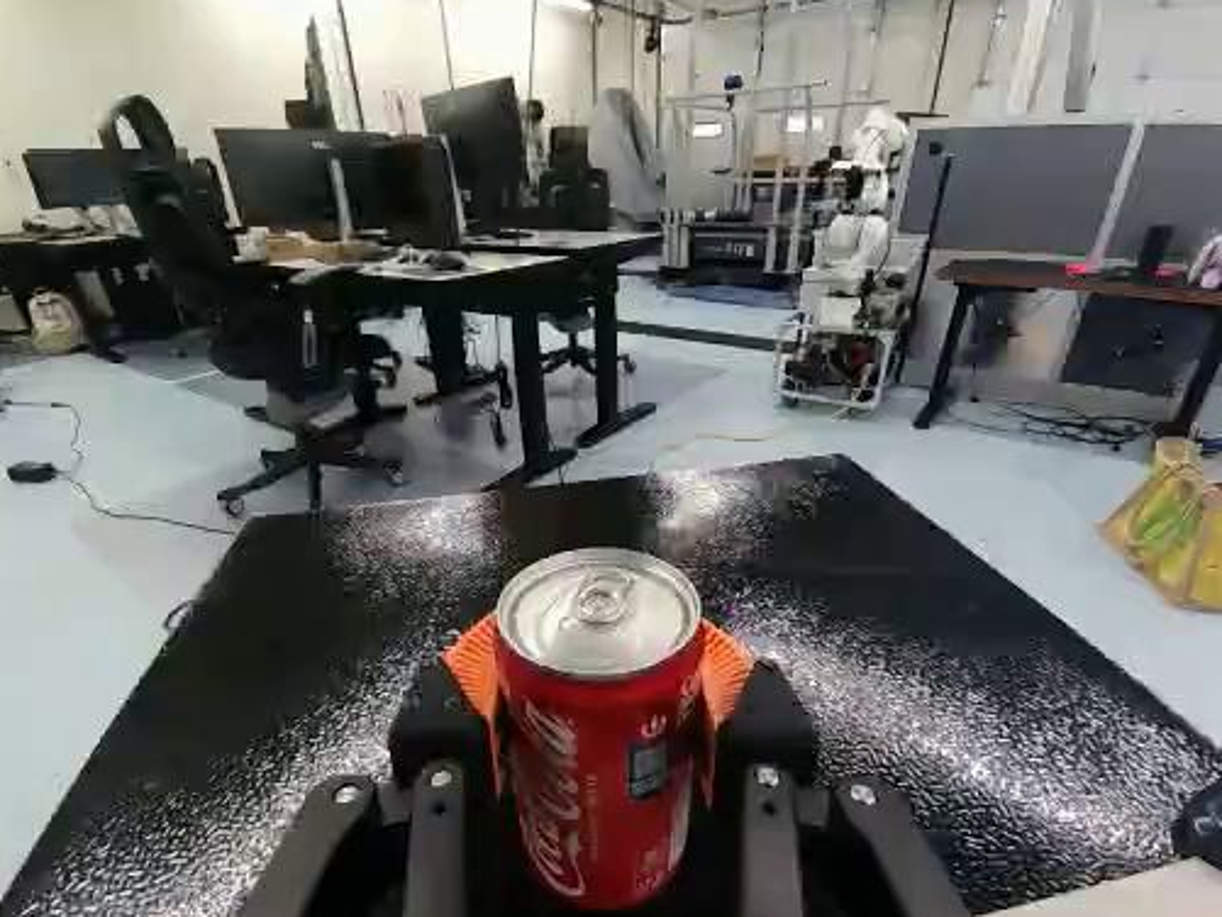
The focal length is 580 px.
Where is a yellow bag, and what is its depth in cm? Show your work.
Pixel: (1193, 532)
Edges: (1164, 593), (1216, 483)
Size in the image = √((1216 − 1164)² + (593 − 483)²) = 122 px
True size ≈ 31.6 cm
Depth = focal length × true size ÷ size in the image = 580 × 31.6 ÷ 122 = 150.2 cm
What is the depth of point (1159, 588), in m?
1.599
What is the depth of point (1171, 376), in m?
2.446
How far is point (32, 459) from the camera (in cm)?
256.0
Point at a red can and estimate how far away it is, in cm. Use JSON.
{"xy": [596, 623], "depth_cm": 15.4}
